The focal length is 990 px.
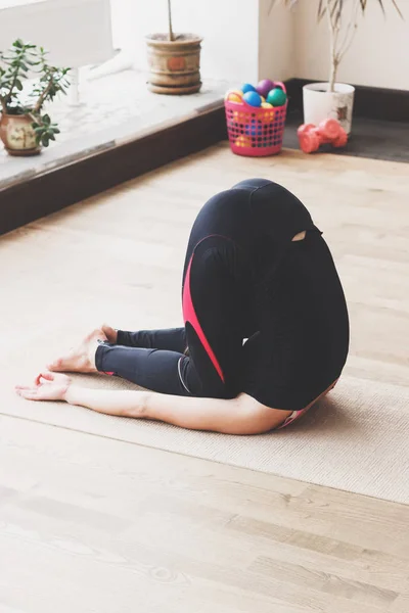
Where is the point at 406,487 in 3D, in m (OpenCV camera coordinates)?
(0.44, 0.40, 2.18)

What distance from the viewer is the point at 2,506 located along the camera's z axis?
2.11 m

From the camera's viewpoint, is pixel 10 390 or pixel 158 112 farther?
pixel 158 112

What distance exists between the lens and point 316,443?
2.35 metres

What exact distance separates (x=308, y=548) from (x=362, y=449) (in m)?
0.41

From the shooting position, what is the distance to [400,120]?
5.39 metres

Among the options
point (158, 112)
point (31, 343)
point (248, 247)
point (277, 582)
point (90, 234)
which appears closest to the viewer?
point (277, 582)

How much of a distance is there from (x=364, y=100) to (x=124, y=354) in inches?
131

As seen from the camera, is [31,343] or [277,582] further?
[31,343]

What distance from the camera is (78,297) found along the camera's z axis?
3213 mm

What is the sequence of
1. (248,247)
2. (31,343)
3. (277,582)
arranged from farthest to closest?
1. (31,343)
2. (248,247)
3. (277,582)

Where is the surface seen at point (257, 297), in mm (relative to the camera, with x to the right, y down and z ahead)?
(120, -20, 2270)

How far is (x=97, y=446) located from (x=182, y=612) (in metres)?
0.63

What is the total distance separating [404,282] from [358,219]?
2.17ft

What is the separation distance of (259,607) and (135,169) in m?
3.03

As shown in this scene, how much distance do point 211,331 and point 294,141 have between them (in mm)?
2991

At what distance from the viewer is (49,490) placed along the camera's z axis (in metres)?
2.17

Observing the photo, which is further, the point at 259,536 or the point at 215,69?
the point at 215,69

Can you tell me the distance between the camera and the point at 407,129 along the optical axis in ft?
17.3

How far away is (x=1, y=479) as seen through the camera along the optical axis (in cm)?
221

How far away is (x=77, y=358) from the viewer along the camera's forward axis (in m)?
2.64

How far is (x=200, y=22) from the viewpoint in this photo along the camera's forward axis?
17.2 feet

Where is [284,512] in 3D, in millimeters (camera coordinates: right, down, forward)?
(169, 434, 2090)
